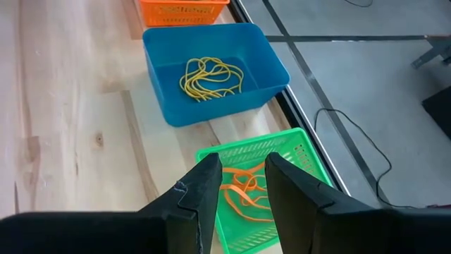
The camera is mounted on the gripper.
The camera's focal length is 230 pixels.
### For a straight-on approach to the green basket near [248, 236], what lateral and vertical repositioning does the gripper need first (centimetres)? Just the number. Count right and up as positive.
[+1.8, -16.1]

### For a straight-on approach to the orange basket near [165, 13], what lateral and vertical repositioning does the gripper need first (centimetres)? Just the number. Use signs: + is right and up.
[-10.7, +9.5]

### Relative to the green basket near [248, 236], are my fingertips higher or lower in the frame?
higher

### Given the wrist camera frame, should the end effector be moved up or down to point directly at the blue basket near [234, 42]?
up

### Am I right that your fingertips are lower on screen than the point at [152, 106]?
yes

